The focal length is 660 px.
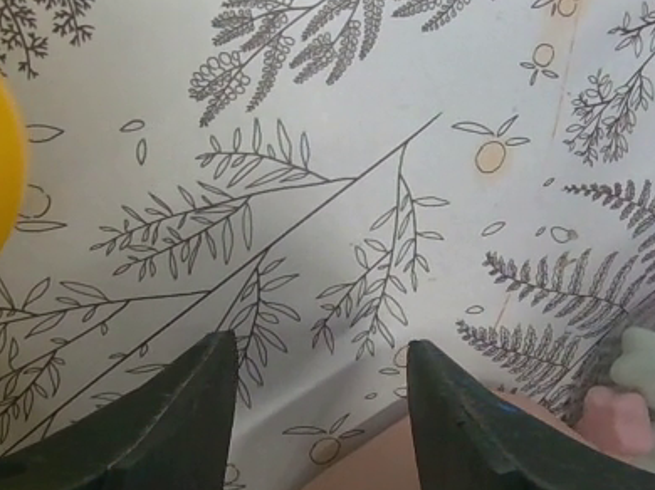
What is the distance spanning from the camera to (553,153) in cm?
17.2

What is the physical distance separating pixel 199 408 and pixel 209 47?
0.073m

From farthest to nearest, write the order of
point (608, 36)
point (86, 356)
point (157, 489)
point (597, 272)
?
1. point (597, 272)
2. point (608, 36)
3. point (86, 356)
4. point (157, 489)

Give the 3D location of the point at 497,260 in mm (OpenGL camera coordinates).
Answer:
(46, -4, -176)

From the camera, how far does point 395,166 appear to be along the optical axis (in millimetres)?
159

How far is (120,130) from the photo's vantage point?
13.6 cm

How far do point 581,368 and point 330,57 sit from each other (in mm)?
121

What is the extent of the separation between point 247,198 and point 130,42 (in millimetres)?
40

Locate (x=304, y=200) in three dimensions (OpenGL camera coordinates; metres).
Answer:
(-0.005, 0.010, -0.153)

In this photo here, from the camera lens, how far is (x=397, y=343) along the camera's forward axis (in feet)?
0.567

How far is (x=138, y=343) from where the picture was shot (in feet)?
0.491

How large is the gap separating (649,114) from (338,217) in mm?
92

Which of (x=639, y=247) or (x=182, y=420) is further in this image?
(x=639, y=247)

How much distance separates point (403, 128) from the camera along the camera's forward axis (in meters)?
0.157

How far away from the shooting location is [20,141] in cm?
7.6

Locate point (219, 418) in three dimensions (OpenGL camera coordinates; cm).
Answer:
(-2.2, -3.5, -13.2)

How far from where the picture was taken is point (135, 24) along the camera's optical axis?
0.431ft

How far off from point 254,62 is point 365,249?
51 millimetres

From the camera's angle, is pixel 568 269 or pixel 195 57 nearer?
pixel 195 57

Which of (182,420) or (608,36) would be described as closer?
(182,420)

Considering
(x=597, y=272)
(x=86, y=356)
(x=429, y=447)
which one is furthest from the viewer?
(x=597, y=272)

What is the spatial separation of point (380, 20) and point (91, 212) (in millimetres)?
75

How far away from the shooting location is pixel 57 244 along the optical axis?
0.138 m
